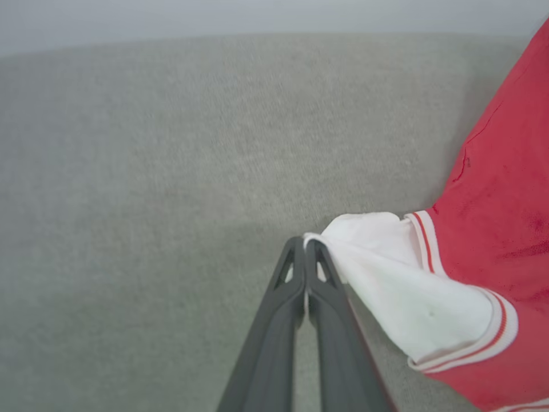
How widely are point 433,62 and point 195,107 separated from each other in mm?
270

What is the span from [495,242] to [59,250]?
1.060 ft

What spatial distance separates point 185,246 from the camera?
199 mm

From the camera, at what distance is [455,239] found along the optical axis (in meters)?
0.206

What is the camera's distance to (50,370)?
0.169 m

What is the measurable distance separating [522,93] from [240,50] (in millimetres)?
284

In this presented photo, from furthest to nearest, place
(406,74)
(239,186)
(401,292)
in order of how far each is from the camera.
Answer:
(406,74) > (239,186) > (401,292)

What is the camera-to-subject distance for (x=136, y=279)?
19.0 cm

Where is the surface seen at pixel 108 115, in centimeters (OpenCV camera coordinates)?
(-13.6, -7.4, 25.0)

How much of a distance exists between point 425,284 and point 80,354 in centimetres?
20.9

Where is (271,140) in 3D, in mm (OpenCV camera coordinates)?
(-2, -55, 240)

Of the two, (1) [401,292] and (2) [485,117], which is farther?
(2) [485,117]

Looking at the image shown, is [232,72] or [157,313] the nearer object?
[157,313]

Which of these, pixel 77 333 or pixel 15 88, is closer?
pixel 77 333

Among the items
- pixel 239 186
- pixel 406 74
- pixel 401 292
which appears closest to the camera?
pixel 401 292

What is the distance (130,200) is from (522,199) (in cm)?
31.8

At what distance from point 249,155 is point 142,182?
0.268ft

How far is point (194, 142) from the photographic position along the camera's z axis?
23.7cm

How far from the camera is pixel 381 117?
257 mm

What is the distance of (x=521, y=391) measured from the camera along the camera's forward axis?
0.162 metres

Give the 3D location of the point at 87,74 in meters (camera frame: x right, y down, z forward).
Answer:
(-0.169, -0.119, 0.276)

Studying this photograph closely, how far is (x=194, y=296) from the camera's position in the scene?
0.185 metres

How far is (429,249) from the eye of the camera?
0.196 meters
